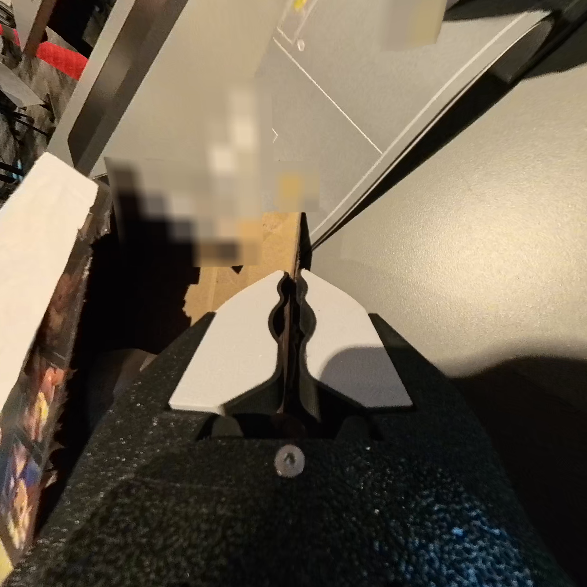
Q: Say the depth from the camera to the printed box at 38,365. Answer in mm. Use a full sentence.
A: The camera sees the printed box at 38,365 at a depth of 147 mm.
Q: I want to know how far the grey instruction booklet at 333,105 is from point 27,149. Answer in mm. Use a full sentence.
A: Between the grey instruction booklet at 333,105 and point 27,149, the distance is 5193 mm.
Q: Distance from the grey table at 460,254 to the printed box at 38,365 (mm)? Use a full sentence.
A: distance from the printed box at 38,365 to the grey table at 460,254 is roughly 240 mm
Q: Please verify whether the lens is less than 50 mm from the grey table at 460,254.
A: no
